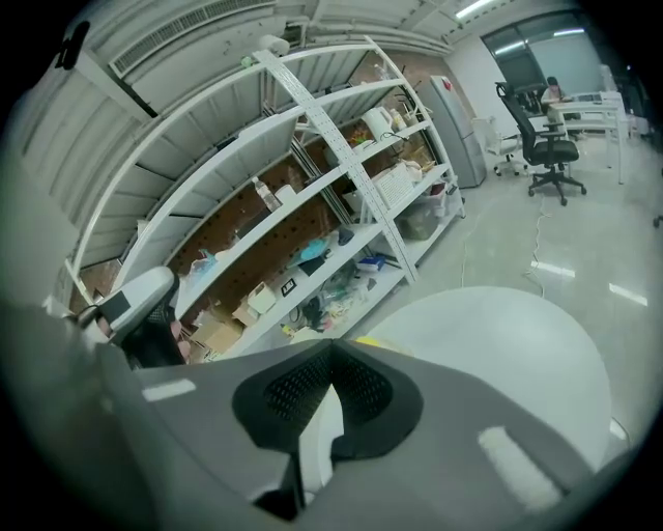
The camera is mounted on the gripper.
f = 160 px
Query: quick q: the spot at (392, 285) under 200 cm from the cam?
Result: Yes.
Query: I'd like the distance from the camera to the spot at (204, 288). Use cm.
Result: 68.6 cm.
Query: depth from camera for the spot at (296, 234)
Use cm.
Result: 143.6 cm.
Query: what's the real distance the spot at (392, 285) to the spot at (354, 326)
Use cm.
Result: 42.7 cm.
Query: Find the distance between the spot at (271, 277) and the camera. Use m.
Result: 1.449 m.
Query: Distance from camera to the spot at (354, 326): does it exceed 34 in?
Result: Yes.
